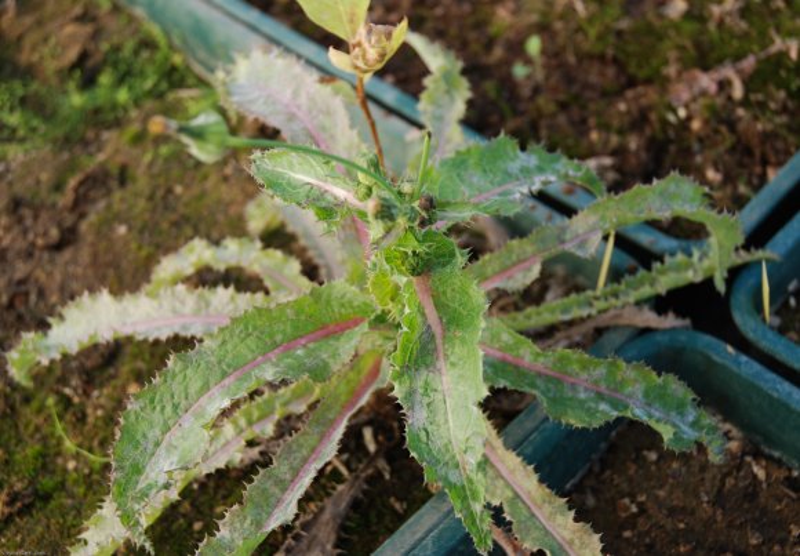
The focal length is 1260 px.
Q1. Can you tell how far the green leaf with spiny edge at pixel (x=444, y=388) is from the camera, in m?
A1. 0.501

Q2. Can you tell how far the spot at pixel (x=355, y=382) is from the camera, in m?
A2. 0.583

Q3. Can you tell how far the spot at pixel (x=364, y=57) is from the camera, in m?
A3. 0.519

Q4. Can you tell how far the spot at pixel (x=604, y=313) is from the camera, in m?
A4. 0.631

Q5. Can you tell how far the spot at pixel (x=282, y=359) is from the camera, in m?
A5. 0.543

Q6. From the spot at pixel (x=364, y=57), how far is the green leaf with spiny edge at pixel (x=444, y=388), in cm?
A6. 13.9

